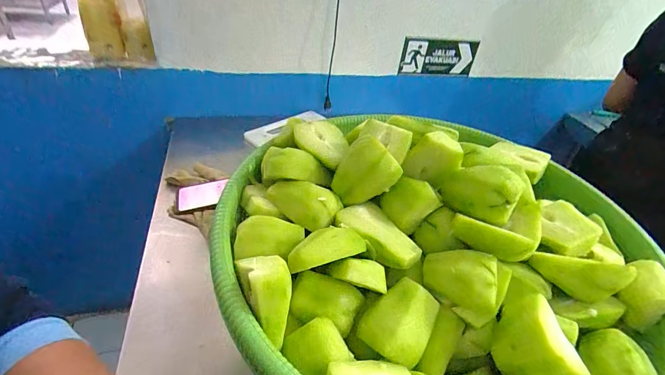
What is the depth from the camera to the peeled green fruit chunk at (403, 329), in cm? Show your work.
Opposite edges: (427, 290), (378, 353)
Actual span across the view ≈ 7.3 cm
Span in the image = √((427 − 378)² + (353 − 290)²) = 80 px
Focal length ≈ 350 px
Distance = focal length × actual span / span in the image = 350 × 7.3 / 80 = 31.9 cm
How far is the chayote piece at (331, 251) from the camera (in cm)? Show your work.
Opposite edges: (287, 264), (365, 240)
Actual span across the view ≈ 7.8 cm
Span in the image = √((365 − 287)² + (264 − 240)²) = 82 px
Distance = focal length × actual span / span in the image = 350 × 7.8 / 82 = 33.3 cm
